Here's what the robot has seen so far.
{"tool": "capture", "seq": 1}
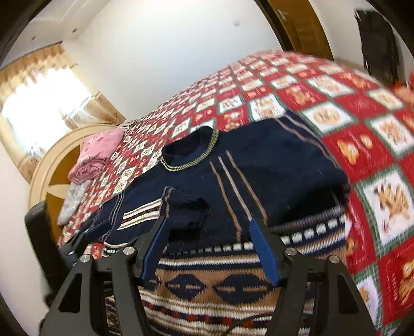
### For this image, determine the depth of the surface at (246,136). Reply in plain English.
Approximately 29.4 cm.

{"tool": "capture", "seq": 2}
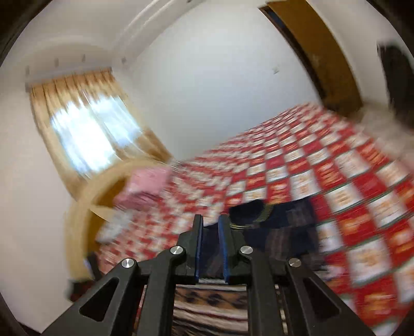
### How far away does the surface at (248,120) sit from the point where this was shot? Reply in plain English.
210.2 cm from the camera.

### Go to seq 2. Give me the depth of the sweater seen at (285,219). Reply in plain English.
About 36.8 cm from the camera.

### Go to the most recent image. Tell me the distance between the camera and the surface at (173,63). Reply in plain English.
Looks like 187.3 cm.

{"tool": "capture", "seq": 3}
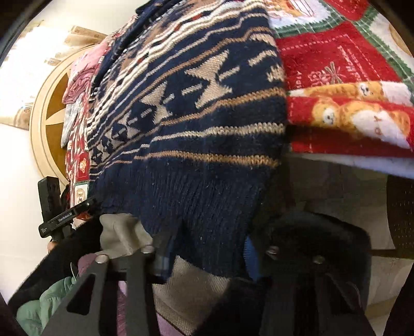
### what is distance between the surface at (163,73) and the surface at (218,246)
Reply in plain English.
They're about 14.7 cm apart.

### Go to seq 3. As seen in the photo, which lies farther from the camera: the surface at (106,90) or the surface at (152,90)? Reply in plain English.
I think the surface at (106,90).

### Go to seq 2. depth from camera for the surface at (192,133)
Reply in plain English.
Approximately 226.3 cm.

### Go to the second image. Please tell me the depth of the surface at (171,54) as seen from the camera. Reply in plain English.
The depth is 181.3 cm.

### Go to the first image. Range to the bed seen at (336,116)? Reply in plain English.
It's about 20.5 cm away.

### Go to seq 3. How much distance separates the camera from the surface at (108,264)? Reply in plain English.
About 6.5 cm.

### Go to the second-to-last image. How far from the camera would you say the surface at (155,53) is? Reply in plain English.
Somewhere near 182.3 cm.

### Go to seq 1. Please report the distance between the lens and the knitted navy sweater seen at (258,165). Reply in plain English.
23.3 cm, roughly.

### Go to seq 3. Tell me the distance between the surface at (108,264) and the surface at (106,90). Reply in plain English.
It's about 27.6 cm.

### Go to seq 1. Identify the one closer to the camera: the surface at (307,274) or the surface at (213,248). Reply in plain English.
The surface at (307,274) is nearer.

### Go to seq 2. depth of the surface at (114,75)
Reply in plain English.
Its depth is about 200.4 cm.

